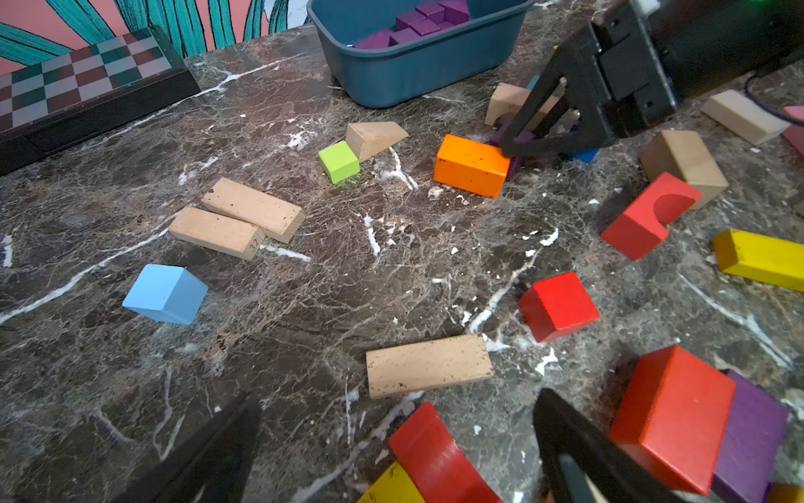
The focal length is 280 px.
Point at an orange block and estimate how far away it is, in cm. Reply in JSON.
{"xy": [470, 163], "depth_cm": 23.5}
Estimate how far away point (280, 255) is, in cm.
23.3
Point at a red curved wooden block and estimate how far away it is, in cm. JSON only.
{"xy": [637, 233], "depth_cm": 20.2}
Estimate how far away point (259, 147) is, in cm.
30.0
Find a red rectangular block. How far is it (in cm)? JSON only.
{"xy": [668, 426], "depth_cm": 13.9}
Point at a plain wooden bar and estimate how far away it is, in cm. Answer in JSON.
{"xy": [445, 362], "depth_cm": 17.2}
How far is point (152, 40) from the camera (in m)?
0.368
